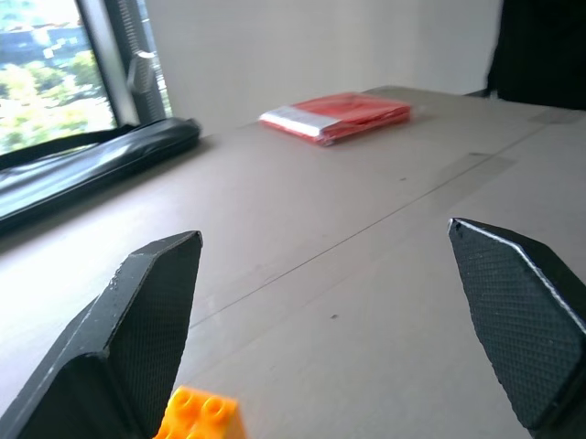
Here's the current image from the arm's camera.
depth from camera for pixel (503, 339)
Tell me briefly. Pixel (503, 339) sits about 76 mm away.
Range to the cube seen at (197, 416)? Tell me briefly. Roughly 145 mm from the viewpoint.
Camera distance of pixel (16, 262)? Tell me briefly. That's 342 mm.
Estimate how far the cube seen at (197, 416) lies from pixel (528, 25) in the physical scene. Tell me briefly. Somewhere around 1006 mm.
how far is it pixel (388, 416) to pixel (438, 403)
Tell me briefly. roughly 27 mm
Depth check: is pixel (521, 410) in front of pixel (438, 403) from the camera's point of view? yes
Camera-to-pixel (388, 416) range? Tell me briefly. I'd say 177 mm.
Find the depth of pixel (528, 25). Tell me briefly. Roughly 794 mm from the viewpoint.
